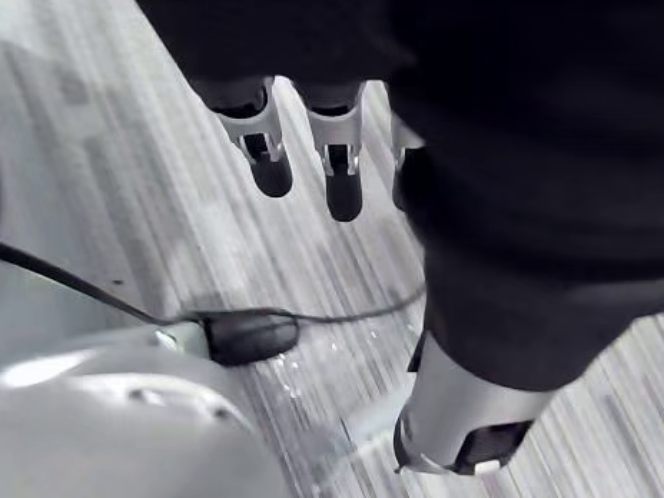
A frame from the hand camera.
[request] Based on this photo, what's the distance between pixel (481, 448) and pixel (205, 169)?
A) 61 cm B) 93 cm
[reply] A
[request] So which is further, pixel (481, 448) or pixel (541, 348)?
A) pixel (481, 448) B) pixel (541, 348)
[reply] A
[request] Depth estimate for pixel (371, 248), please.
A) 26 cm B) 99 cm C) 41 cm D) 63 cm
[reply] D
